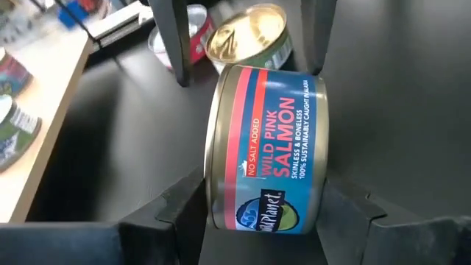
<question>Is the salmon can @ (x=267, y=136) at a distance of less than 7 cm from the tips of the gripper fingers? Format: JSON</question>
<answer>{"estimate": true}</answer>
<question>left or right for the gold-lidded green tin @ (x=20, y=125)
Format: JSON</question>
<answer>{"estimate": "left"}</answer>
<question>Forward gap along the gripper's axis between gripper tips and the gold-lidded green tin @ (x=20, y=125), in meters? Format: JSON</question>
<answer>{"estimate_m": 0.133}</answer>
